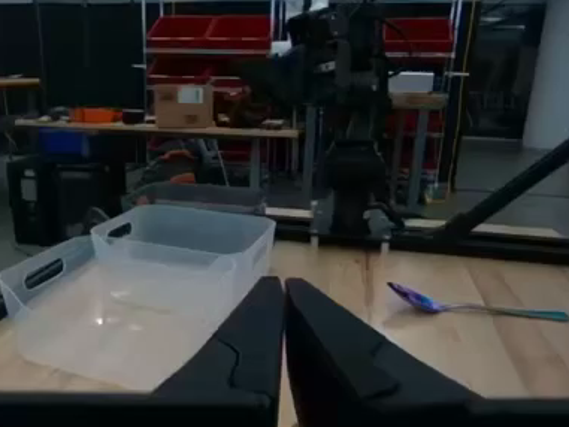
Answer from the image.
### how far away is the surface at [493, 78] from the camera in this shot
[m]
Approximately 5.063 metres

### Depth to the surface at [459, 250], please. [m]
Approximately 0.757 metres

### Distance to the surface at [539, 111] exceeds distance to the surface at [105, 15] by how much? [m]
Approximately 0.756 metres

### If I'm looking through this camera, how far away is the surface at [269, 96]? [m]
Approximately 0.579 metres

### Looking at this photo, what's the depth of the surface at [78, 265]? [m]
Approximately 0.539 metres

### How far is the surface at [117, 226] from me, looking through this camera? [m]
Approximately 0.601 metres

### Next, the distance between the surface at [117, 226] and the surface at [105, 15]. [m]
Approximately 4.454 metres

